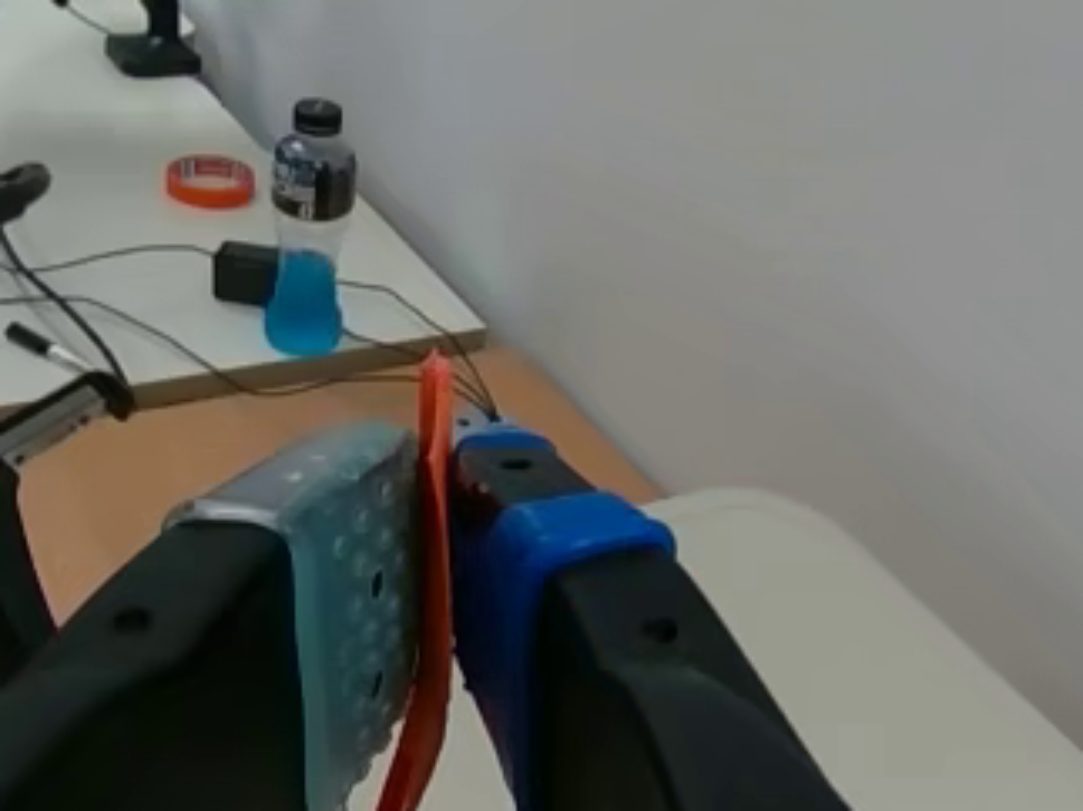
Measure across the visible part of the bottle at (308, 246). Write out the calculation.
True size ≈ 22.6 cm
Edges: (299, 354), (321, 100)
Size in the image = √((321 - 299)² + (354 - 100)²) = 255 px
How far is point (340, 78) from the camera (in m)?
1.439
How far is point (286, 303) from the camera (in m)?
1.151
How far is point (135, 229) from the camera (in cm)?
127.5
